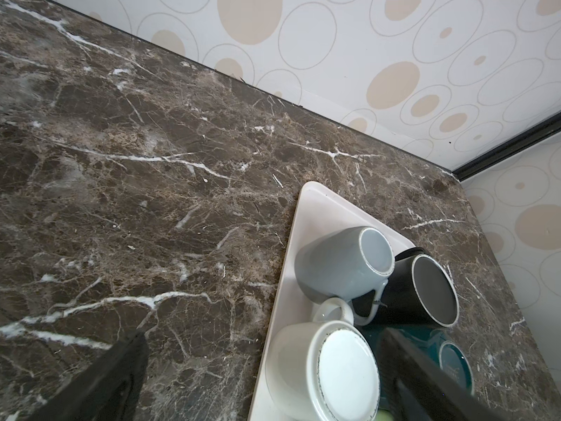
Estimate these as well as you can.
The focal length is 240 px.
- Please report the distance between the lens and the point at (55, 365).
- About 175 millimetres.
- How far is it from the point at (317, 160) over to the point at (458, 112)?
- About 418 millimetres.
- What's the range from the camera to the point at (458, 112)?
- About 615 millimetres.
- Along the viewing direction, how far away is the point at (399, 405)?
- About 84 millimetres.
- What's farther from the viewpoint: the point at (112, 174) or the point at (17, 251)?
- The point at (112, 174).
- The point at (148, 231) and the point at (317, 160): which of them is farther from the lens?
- The point at (317, 160).
